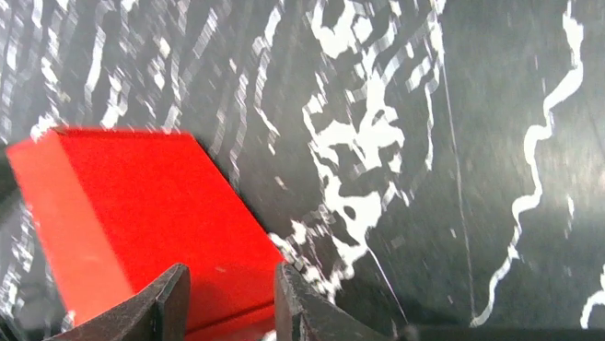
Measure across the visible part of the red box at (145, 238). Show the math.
True size ≈ 9.7 cm
Opposite edges: (53, 274), (242, 202)
Apparent size = √((242 − 53)² + (274 − 202)²) = 202 px
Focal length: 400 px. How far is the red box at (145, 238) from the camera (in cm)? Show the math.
Distance = focal length × true size / apparent size = 400 × 9.7 / 202 = 19.2 cm
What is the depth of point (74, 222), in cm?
16.8
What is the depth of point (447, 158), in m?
0.155
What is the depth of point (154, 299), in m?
0.104
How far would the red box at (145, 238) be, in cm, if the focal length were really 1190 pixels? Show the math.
Distance = focal length × true size / apparent size = 1190 × 9.7 / 202 = 57.1 cm
